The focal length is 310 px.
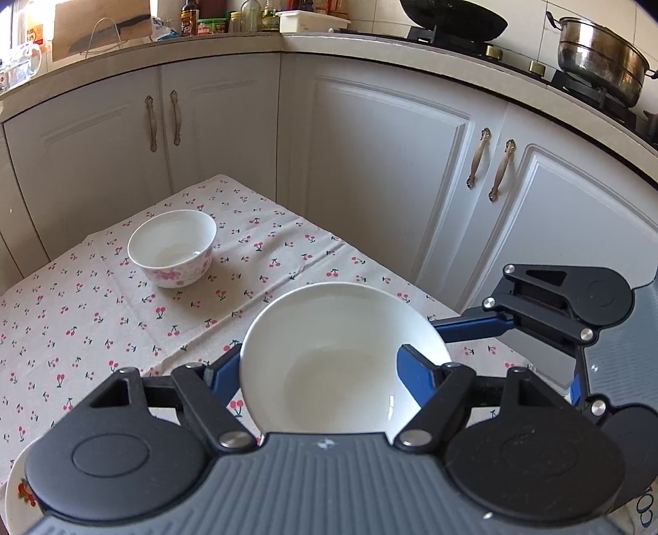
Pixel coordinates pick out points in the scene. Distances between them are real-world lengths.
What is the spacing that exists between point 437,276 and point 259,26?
1010 millimetres

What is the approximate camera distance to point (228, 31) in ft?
2.535

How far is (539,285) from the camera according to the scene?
0.467ft

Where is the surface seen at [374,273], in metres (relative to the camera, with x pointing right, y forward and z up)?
(0.060, 0.378, 0.003)

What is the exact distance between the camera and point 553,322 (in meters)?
0.123

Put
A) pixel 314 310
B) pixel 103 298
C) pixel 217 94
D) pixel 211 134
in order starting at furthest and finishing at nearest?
pixel 211 134, pixel 217 94, pixel 103 298, pixel 314 310

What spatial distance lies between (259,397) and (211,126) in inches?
30.56

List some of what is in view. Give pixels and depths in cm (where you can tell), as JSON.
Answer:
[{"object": "table", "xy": [61, 329]}, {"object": "small flowered bowl", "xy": [172, 246], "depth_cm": 36.4}, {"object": "large white bowl", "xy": [341, 362], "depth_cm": 16.5}]

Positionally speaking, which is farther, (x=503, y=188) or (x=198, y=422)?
(x=503, y=188)

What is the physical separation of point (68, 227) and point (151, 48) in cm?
43.4

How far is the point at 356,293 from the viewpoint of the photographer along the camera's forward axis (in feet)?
0.558

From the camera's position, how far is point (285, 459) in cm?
5.1

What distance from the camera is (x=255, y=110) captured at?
77.9 centimetres

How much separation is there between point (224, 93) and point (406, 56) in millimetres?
464

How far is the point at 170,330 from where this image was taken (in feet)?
0.961

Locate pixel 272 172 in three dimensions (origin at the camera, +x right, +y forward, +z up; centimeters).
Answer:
(-17.9, 98.5, 35.0)

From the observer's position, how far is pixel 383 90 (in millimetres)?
610

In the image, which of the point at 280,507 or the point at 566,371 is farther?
the point at 566,371
